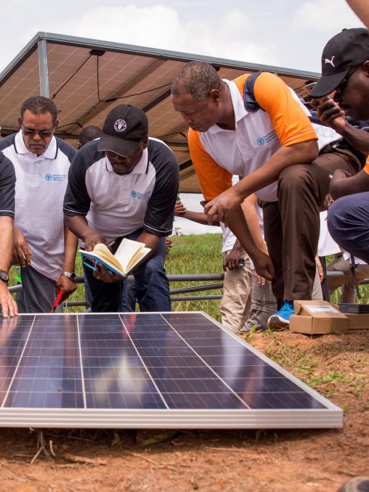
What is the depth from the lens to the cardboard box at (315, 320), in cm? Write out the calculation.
Edge pixels: (289, 319), (349, 319)
True size parallel to the image plane ≈ 37.8 cm
Size in pixels = 349 - 289 = 60 px
Focal length ≈ 600 px
Depth = focal length × true size / size in pixels = 600 × 37.8 / 60 = 378.0 cm
